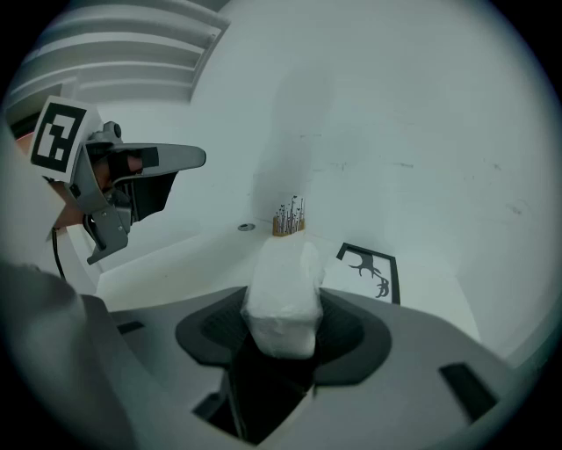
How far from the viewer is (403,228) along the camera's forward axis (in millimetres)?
250

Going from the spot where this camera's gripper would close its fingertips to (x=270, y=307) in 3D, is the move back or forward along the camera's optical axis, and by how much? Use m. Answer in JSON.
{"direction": "back", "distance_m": 0.028}

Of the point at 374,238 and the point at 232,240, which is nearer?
the point at 374,238

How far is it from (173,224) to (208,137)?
516 mm

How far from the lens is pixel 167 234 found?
0.62 meters

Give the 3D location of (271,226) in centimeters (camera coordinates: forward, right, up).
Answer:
(48.2, -3.7, -1.0)

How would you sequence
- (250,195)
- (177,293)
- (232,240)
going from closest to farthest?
1. (177,293)
2. (232,240)
3. (250,195)

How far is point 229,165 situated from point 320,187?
414 mm

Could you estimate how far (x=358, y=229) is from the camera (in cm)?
31.9

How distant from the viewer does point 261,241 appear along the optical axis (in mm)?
385

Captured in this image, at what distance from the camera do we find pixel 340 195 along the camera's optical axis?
0.32 metres

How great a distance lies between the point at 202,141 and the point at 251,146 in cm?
37.2

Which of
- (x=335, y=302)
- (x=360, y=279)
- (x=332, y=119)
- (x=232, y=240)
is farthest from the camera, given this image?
(x=232, y=240)

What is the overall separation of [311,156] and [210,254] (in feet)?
1.22

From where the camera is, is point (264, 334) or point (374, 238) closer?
point (264, 334)

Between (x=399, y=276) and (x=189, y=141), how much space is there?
1.01 m

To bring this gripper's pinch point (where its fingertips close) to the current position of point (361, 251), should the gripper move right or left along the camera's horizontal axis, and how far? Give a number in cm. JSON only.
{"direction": "right", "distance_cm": 21.4}

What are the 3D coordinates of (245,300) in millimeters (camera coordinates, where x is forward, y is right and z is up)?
(85, -26, -55)

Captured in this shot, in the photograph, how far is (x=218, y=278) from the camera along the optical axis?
237 millimetres

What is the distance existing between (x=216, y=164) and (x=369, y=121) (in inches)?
25.09

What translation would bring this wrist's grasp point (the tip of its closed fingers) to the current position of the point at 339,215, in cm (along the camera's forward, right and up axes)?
(23.4, 16.2, 7.4)

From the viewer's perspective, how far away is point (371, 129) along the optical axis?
0.23m

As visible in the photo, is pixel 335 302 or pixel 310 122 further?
pixel 310 122

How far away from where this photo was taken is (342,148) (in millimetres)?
283

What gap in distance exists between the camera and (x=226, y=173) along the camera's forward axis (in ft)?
1.85

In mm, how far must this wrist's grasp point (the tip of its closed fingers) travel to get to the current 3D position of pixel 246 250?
244

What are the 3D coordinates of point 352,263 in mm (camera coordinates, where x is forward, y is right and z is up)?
(275, 161, -91)
